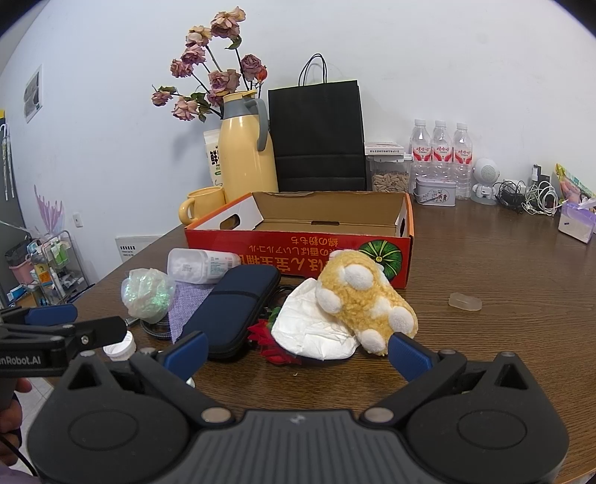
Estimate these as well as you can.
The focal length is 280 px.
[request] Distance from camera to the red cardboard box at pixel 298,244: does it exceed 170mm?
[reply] Yes.
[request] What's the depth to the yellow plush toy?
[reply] It's about 223mm away.
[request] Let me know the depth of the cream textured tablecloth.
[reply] I don't see a cream textured tablecloth.
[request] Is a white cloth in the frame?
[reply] Yes.
